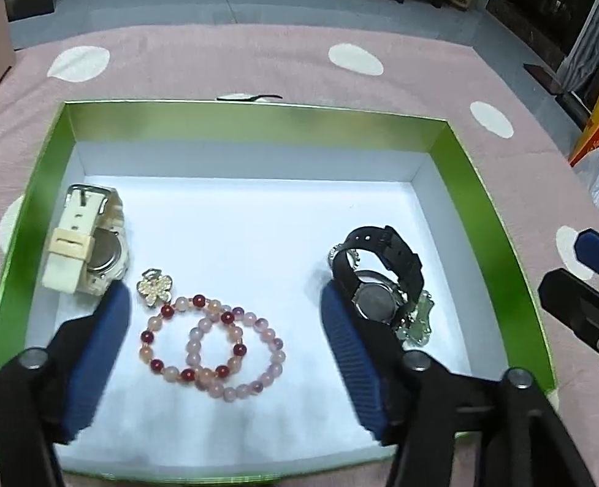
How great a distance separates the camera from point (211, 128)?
0.755 ft

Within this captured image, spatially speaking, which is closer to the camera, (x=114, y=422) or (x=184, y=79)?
(x=114, y=422)

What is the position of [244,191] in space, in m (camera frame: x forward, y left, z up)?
(0.273, 0.040, 0.038)

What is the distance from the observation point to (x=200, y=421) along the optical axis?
0.609ft

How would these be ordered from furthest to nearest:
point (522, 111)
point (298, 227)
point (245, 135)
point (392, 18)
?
point (392, 18), point (522, 111), point (298, 227), point (245, 135)

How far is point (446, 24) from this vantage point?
5.799 ft

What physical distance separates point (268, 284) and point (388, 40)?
40.6cm

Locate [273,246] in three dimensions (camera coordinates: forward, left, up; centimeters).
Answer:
(25.5, 1.8, -0.2)

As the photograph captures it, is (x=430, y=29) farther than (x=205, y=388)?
Yes

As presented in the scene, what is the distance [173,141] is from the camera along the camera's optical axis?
0.233 metres

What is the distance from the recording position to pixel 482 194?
233mm

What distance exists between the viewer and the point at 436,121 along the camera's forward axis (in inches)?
10.24

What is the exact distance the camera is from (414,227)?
0.294 metres

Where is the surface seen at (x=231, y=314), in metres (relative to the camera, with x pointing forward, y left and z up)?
(0.211, 0.038, -0.041)

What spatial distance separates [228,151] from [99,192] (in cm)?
10.0

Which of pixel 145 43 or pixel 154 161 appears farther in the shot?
pixel 145 43

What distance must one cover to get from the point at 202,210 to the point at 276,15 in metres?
1.409

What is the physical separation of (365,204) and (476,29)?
2273 millimetres

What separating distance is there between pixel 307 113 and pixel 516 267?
0.166 meters

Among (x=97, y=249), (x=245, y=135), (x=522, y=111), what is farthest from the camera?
(x=522, y=111)

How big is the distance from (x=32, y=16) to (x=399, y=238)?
1.669 meters

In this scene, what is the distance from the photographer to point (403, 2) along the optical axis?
1772 millimetres

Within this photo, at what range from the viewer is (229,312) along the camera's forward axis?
212 millimetres
